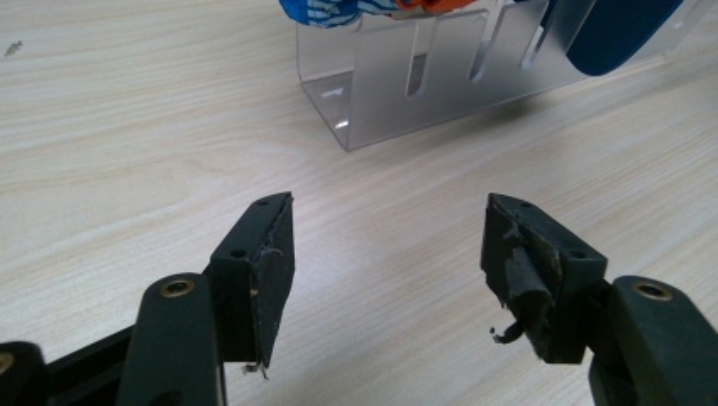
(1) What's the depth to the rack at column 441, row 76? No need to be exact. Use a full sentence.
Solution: From the viewpoint of this photo, the rack at column 441, row 76 is 18 cm away.
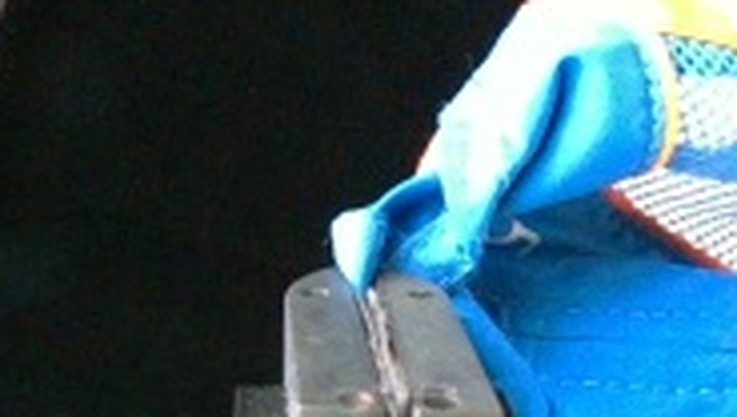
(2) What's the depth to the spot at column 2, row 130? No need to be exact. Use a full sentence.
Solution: From the viewpoint of this photo, the spot at column 2, row 130 is 99 cm away.
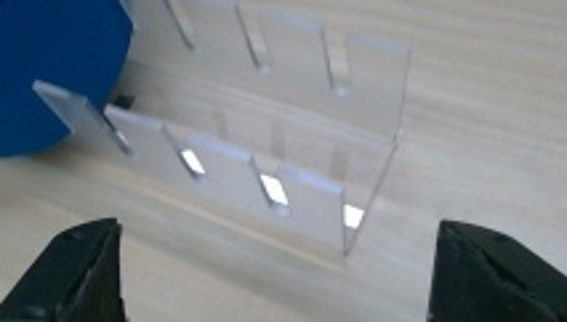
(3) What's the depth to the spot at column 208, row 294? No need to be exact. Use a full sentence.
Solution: From the viewpoint of this photo, the spot at column 208, row 294 is 26 cm away.
